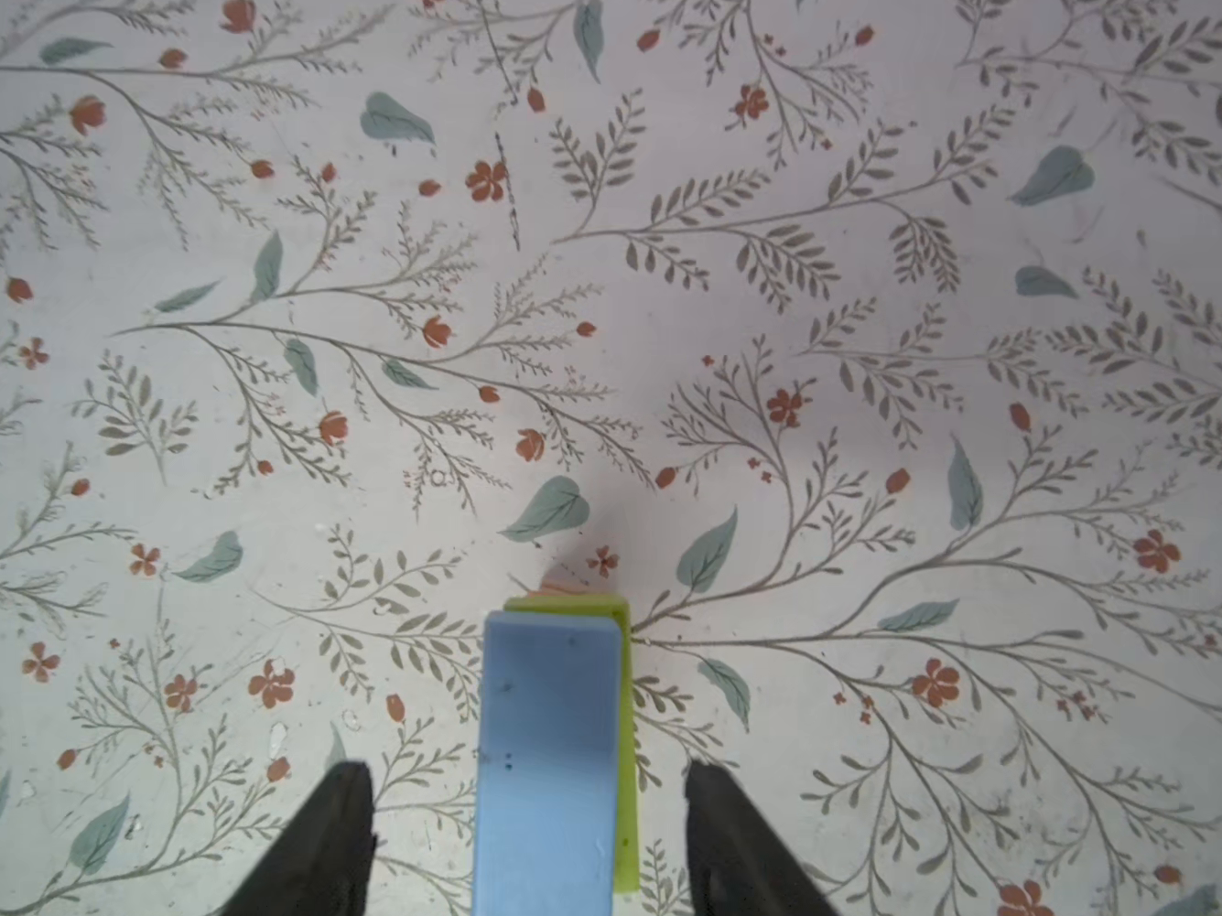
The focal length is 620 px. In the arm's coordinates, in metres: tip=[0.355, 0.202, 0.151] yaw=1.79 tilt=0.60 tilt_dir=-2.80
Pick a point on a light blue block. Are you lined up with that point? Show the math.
Light blue block: pixel (549, 680)
Going straight down, the gripper lands at: (535, 733)
Gap right in the picture ≈ 0.003 m
Gap up in the picture ≈ 0.010 m
Picture right, in the arm's axes = (cos(yaw), sin(yaw)) = (cos(1.79), sin(1.79)) = (-0.217, 0.976)
Picture up, in the arm's axes = (-sin(yaw), cos(yaw)) = (-0.976, -0.217)
Move = gap right * picture right + gap up * picture up = 0.003 * (-0.217, 0.976) + 0.010 * (-0.976, -0.217) = (-0.010, 0.001) m
Target = tip + move = (0.355, 0.202) + (-0.010, 0.001) = (0.345, 0.203) m
Distance to move = sqrt((-0.010)^2 + 0.001^2) = 0.010 m
Lined up (within 0.02 m)? 0.010 < 0.02, so yes
